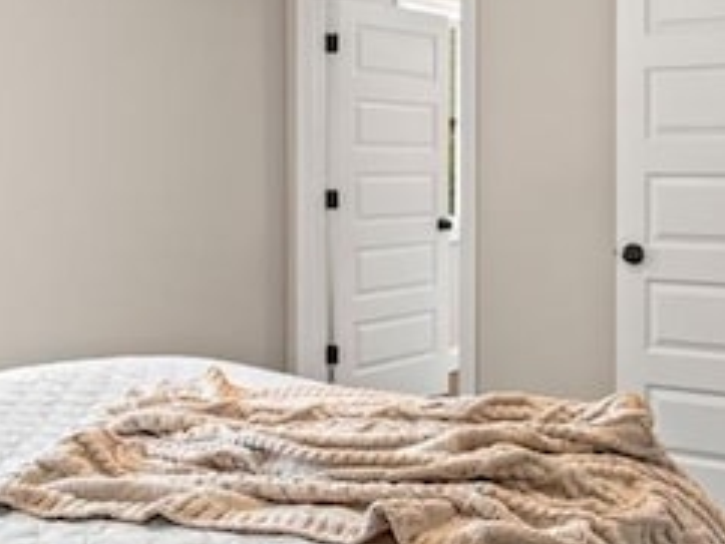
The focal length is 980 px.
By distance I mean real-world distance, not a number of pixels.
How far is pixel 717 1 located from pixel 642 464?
206cm

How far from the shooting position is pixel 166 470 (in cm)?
154

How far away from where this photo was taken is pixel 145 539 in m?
1.28

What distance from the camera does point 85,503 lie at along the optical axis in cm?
139

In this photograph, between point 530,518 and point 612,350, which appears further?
point 612,350

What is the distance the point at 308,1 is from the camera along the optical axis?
4.39m

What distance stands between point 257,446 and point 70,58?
2.48 m

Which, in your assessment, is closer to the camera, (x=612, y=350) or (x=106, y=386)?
(x=106, y=386)

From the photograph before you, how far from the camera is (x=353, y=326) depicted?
4.64 metres

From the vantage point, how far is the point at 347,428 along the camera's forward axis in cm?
169

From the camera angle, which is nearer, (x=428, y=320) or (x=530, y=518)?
(x=530, y=518)

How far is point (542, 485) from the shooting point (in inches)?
57.7

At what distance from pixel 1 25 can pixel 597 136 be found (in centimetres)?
216

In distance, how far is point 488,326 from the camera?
12.9ft

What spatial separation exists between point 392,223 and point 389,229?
4 cm

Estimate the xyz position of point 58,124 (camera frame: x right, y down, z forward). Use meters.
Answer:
(-1.10, -0.55, 3.63)

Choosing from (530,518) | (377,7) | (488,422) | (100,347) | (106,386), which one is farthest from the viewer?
(377,7)

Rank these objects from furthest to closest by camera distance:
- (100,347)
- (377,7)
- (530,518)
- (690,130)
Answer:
(377,7) > (100,347) > (690,130) > (530,518)

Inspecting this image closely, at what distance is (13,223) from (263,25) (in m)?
1.49

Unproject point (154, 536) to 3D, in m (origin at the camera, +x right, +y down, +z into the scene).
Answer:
(-0.26, 0.33, 1.29)

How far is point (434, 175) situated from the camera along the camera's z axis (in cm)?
502

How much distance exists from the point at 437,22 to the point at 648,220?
204 centimetres

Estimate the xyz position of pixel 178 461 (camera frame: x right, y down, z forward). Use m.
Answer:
(-0.28, 0.29, 1.56)
